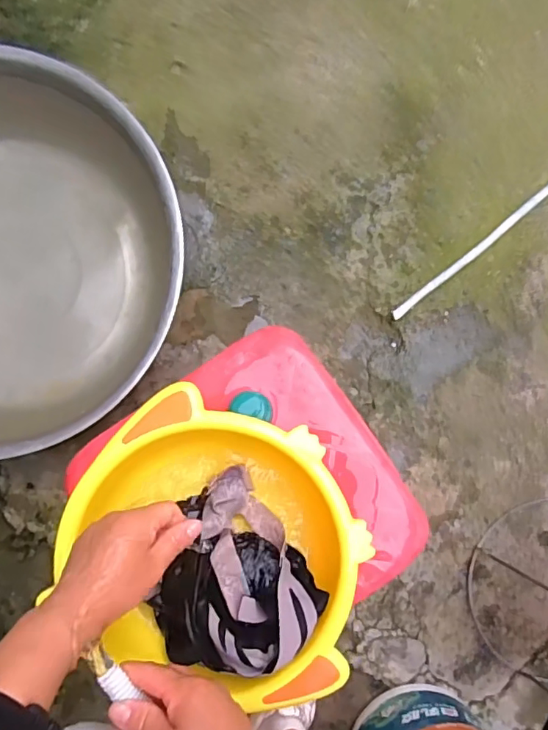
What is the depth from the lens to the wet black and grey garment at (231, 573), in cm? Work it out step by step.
Opposite edges: (178, 501), (289, 663)
Actual size across the view ≈ 18.1 cm
Apparent size = √((289 - 178)² + (663 - 501)²) = 196 px
Focal length ≈ 530 px
Distance from the camera = focal length × actual size / apparent size = 530 × 18.1 / 196 = 48.9 cm
